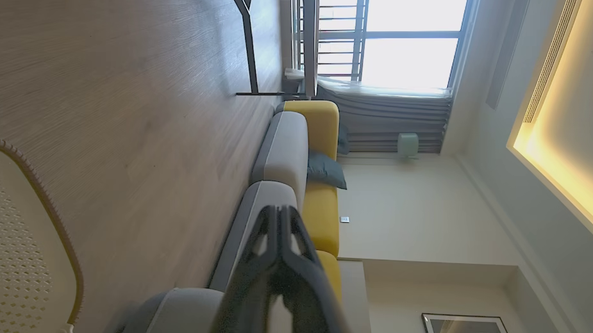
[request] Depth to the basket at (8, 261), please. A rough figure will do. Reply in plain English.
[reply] Measured from the camera, the basket at (8, 261) is 42 centimetres away.
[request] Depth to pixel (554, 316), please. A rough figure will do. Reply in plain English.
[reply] Measured from the camera, pixel (554, 316) is 211 centimetres away.
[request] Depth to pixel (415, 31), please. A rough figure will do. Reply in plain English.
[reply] Measured from the camera, pixel (415, 31) is 342 centimetres away.
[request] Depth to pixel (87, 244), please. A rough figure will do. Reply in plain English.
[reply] Measured from the camera, pixel (87, 244) is 65 centimetres away.
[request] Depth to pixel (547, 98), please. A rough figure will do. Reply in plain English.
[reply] Measured from the camera, pixel (547, 98) is 260 centimetres away.
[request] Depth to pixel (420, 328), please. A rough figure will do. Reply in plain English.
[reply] Measured from the camera, pixel (420, 328) is 236 centimetres away.
